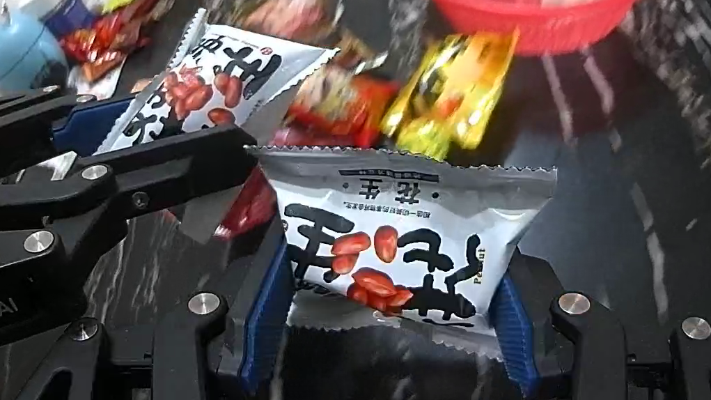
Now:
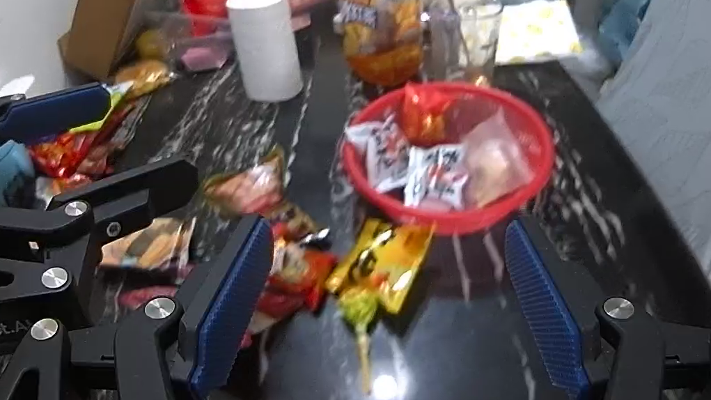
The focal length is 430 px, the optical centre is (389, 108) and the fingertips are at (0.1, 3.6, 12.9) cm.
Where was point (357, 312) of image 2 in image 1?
[422, 152]
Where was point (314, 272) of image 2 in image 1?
[364, 101]
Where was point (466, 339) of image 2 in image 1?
[571, 188]
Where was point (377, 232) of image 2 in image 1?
[444, 47]
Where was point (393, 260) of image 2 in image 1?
[467, 80]
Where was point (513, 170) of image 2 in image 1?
out of view
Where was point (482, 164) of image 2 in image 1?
out of view
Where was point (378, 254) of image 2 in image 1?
[446, 73]
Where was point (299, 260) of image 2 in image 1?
[344, 86]
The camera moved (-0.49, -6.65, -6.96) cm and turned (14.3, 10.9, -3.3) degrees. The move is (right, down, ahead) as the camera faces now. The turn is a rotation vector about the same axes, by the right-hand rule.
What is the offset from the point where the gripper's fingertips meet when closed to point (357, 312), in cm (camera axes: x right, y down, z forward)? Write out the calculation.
In image 1: (422, 152)
Lens distortion: too large to triangulate
Estimated depth: about 27.1 cm
Right of the camera: about -2.2 cm
Down from the camera: about 14.0 cm
From the fingertips = (right, down, depth) - fingertips = (-2.2, 14.0, 27.1) - (0.1, 3.6, 12.9) = (-2.3, 10.4, 14.2) cm
Is that point where the fingertips would close? no
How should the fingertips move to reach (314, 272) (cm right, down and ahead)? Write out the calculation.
In image 1: (364, 101)
Lens distortion: too large to triangulate
Estimated depth: about 29.4 cm
Right of the camera: about -5.5 cm
Down from the camera: about 12.0 cm
From the fingertips = (right, down, depth) - fingertips = (-5.5, 12.0, 29.4) - (0.1, 3.6, 12.9) = (-5.6, 8.4, 16.5) cm
Is that point where the fingertips would close? no
